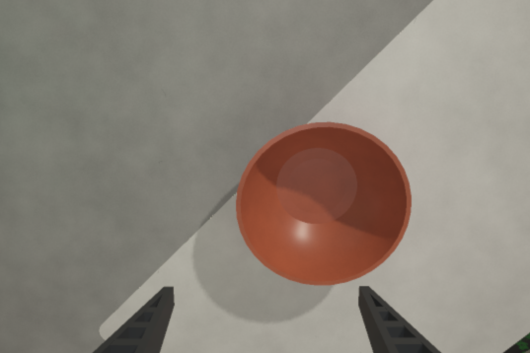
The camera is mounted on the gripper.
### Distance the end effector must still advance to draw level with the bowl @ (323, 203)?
118 mm along the approach axis.

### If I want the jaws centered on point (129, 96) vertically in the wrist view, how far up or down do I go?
Go 65 mm up.

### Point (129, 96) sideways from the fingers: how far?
94 mm left, roughly.

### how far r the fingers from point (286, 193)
About 120 mm from point (286, 193).

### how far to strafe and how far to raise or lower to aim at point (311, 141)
About 31 mm right and 36 mm up.

